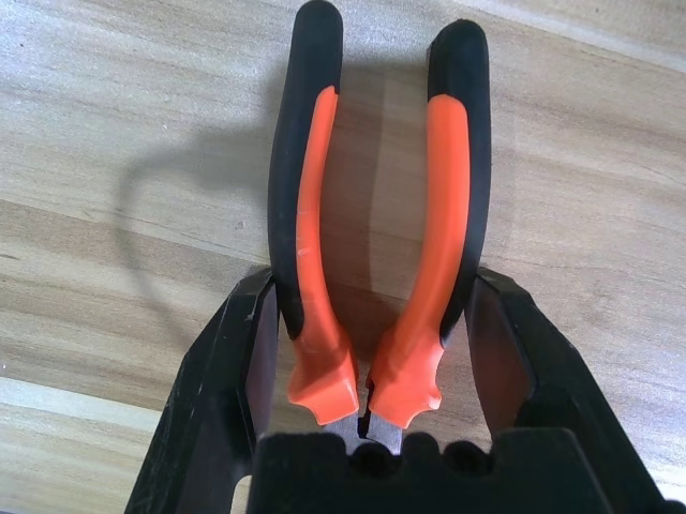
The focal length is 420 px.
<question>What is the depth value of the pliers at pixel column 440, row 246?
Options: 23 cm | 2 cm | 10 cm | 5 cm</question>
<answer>10 cm</answer>
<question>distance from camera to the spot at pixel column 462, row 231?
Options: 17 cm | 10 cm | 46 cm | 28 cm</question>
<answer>10 cm</answer>
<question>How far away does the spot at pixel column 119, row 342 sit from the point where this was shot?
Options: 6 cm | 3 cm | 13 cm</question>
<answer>13 cm</answer>
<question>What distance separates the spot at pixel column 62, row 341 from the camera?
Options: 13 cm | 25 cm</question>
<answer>13 cm</answer>
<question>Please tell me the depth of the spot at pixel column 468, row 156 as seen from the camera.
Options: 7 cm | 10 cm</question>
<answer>10 cm</answer>
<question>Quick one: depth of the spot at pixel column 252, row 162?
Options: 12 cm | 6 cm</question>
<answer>12 cm</answer>
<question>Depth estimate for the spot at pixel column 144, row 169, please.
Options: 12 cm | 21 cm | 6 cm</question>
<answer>12 cm</answer>
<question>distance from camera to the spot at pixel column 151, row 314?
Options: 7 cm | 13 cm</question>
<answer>13 cm</answer>
